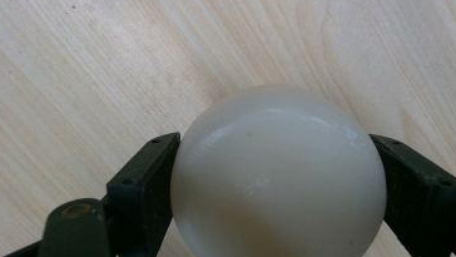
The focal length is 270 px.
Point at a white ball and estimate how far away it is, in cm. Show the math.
Position in the image: (279, 181)
Endpoints: (172, 184), (385, 184)
Span in pixels = 385 - 172 = 213 px
Real span ≈ 6.2 cm
Depth = focal length * real span / span in pixels = 270 * 6.2 / 213 = 7.9 cm
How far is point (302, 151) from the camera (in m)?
0.072
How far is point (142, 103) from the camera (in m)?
0.149
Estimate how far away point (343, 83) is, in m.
0.143
